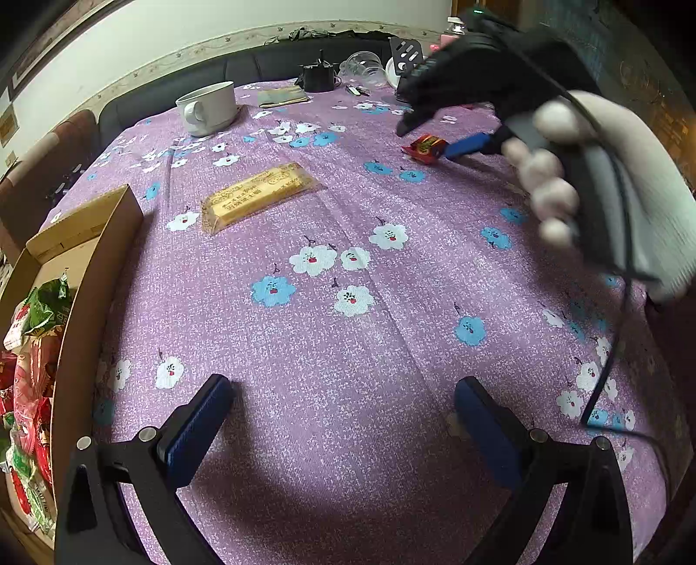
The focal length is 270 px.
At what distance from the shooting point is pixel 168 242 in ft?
0.540

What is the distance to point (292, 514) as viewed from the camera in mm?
81

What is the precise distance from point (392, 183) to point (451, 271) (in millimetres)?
96

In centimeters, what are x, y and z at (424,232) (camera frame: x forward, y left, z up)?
(16.6, -5.3, 4.4)

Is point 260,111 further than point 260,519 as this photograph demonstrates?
Yes

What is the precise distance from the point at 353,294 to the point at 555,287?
0.144 m

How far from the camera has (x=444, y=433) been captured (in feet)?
0.331

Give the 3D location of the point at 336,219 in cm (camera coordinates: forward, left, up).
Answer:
(17.4, 0.5, 5.4)

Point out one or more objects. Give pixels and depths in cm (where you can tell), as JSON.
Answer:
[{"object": "box", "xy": [87, 261]}, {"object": "yellow snack", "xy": [259, 196], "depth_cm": 17.5}]

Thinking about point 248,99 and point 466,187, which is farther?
point 248,99

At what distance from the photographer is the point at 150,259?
0.156 m

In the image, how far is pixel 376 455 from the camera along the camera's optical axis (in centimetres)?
9.7

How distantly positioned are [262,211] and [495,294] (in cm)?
16.6

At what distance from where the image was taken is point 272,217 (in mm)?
177

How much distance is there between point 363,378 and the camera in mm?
116

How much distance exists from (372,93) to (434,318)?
0.446 m

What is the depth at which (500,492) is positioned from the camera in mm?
82

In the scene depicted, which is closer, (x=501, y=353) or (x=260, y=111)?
(x=501, y=353)
